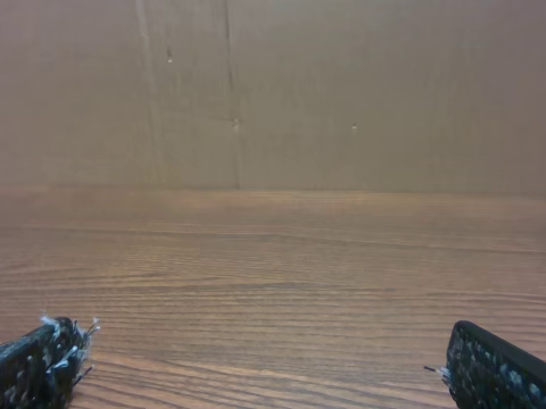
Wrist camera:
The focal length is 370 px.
**Question:** Does the camera see the point at x=99, y=289 from a shorter distance than the point at x=157, y=356? (Y/N)
**Answer:** N

**Question:** Depth to the point at x=273, y=353, please. [centimetres] Number only.
**Answer:** 32.2

**Question:** how far away is the point at x=112, y=356 from the camera in this shot
[centimetres] Number only.
**Answer:** 32.7

**Question:** distance camera the point at x=435, y=326
[centimetres] Number only.
**Answer:** 34.2

**Question:** How long would a straight line from the point at x=112, y=356 to the point at x=99, y=289 be (centimetres)? Number only.
**Answer:** 10.9

**Question:** Give the 3D distance separating the point at x=273, y=353 and the point at x=435, y=326. [centimetres] Number only.
**Answer:** 15.2

**Question:** Figure out whether the point at x=8, y=36 or the point at x=509, y=281 is nearer the camera.
**Answer:** point at x=509, y=281

